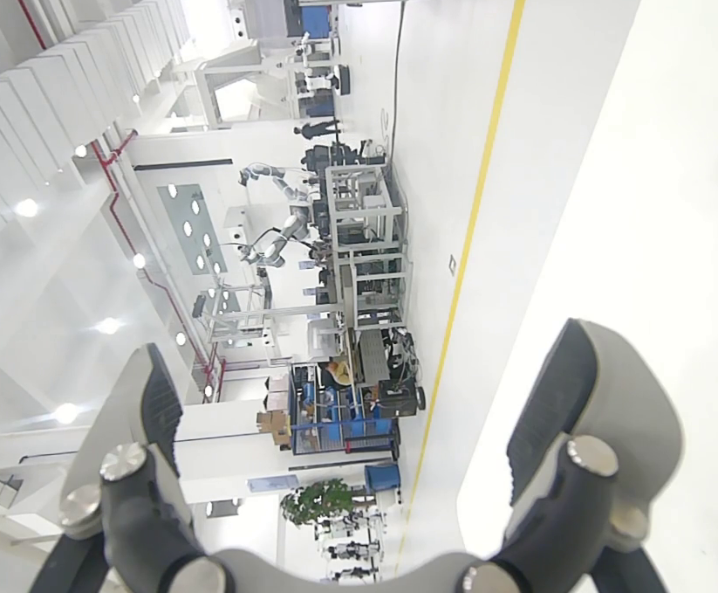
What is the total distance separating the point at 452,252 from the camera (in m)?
2.78

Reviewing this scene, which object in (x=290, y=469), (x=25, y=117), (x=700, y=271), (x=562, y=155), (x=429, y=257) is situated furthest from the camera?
(x=290, y=469)

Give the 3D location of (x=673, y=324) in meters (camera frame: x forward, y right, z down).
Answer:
(0.267, 0.212, 0.020)

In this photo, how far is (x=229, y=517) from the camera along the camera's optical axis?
638.7 cm

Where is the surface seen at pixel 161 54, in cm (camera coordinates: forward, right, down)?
(593.1, -294.6, -356.9)

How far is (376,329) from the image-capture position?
448.3cm

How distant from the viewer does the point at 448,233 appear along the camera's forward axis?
9.256ft

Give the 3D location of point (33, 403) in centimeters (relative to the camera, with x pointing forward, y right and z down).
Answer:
(457.9, -399.7, 133.2)

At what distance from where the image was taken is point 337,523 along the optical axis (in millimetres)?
6105

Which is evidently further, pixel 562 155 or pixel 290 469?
pixel 290 469

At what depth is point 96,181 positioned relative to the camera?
17.752 ft

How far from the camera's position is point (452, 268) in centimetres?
279.9

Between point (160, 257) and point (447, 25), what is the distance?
229.48 inches

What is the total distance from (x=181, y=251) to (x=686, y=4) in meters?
7.36

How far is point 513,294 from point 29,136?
480.9cm

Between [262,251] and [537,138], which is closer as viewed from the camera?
[537,138]

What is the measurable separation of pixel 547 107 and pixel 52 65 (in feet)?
16.51

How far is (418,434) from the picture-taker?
13.716ft

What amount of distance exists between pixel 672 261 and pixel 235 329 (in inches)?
181.13

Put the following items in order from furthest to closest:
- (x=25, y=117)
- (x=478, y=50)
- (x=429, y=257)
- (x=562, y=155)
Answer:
1. (x=25, y=117)
2. (x=429, y=257)
3. (x=478, y=50)
4. (x=562, y=155)

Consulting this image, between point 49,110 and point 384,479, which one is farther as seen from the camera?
point 384,479

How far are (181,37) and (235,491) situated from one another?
6.96 metres

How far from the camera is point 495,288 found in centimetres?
212.1
